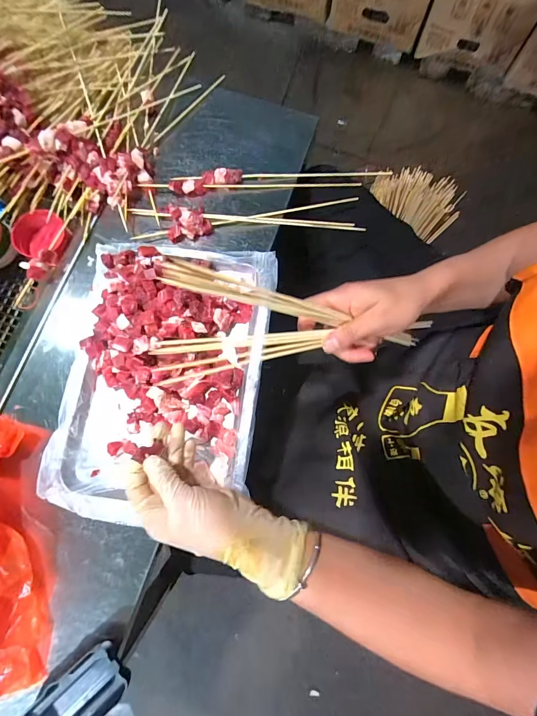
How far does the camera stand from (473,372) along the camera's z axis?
0.340 metres

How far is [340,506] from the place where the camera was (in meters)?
0.416

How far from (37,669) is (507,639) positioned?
421 millimetres

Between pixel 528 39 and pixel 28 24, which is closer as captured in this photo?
pixel 28 24

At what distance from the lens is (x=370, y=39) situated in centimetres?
114.4

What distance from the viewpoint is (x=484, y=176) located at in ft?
4.250

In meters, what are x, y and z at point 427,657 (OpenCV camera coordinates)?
(0.122, 0.229, 0.258)

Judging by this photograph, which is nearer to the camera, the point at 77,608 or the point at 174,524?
the point at 174,524

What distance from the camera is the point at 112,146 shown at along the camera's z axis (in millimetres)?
440

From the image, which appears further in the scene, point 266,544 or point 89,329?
point 89,329

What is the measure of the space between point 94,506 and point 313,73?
1.533 meters

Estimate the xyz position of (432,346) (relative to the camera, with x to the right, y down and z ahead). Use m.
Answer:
(0.208, -0.015, 0.428)

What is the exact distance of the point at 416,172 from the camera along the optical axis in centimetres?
66.9

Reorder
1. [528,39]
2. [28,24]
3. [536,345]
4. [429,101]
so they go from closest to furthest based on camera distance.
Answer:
[536,345] → [28,24] → [528,39] → [429,101]

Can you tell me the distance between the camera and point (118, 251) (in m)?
0.410

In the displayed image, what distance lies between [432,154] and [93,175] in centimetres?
136.8

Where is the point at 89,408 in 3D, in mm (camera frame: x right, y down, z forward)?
(-204, 57, 385)

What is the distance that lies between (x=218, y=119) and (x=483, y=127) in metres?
1.223

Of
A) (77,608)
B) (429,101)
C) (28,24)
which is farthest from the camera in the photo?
(429,101)

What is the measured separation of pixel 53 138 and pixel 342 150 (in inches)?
55.92

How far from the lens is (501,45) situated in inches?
40.83

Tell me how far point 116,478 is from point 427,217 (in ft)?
2.376

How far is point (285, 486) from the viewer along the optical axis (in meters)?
0.465
